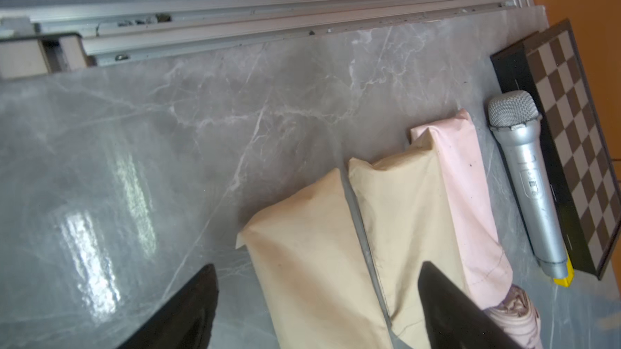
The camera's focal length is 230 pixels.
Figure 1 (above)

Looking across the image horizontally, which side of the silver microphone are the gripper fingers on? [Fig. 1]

left

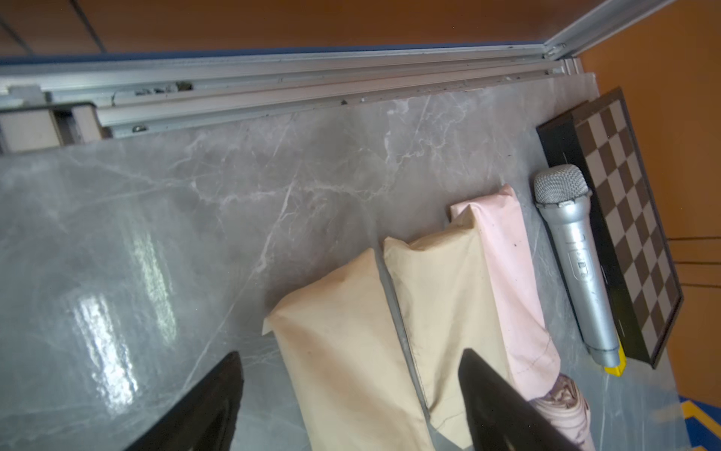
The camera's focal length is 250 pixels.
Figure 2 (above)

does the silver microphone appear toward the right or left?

right

